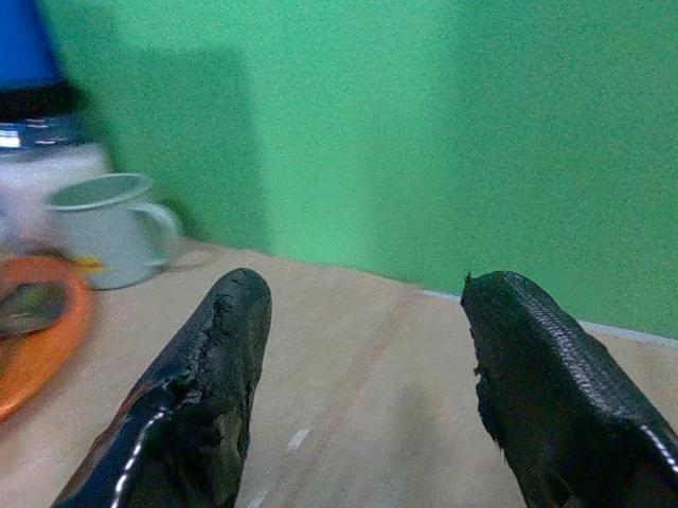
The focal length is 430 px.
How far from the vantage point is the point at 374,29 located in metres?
0.27

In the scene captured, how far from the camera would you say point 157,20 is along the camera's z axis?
0.33 metres

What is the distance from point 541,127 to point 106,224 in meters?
0.31

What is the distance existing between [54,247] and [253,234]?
0.616ft

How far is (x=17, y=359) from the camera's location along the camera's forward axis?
0.28 meters

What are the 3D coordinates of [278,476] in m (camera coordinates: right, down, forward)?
(-0.030, 0.111, 0.208)

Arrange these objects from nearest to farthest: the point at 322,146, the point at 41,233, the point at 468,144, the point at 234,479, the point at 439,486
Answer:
1. the point at 234,479
2. the point at 439,486
3. the point at 468,144
4. the point at 322,146
5. the point at 41,233

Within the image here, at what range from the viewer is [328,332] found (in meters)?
0.30

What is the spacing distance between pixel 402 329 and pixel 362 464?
4.02 inches

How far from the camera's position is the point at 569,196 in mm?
257

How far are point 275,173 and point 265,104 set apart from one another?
5.4 centimetres

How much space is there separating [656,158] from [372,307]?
0.19 metres

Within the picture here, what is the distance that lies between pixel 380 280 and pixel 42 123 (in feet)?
1.07

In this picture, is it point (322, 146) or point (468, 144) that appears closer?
point (468, 144)

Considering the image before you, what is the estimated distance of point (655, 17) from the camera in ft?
0.67

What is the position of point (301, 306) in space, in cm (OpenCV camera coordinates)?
(-2.9, 4.3, 32.5)

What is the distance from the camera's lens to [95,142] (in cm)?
42.2

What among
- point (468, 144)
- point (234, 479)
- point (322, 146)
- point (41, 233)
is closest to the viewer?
point (234, 479)

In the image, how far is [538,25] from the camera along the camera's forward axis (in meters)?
0.23

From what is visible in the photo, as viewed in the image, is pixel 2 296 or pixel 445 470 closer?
pixel 445 470

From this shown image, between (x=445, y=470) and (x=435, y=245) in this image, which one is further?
(x=435, y=245)

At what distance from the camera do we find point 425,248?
318 millimetres

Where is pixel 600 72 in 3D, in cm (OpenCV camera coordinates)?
(13.6, -9.2, 22.3)
